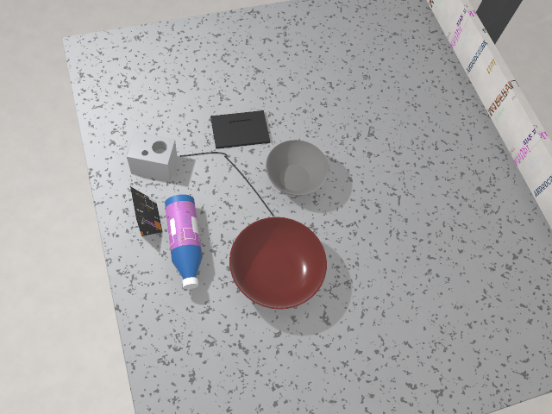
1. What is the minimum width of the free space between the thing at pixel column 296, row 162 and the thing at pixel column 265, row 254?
2.2 inches
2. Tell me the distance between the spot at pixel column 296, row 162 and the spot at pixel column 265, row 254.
9.0 inches
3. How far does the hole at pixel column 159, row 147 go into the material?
1.3 inches
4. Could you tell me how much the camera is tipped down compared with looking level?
64 degrees
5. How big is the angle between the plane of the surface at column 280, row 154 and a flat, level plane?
54 degrees
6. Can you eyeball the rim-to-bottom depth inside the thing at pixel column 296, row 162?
1.9 inches
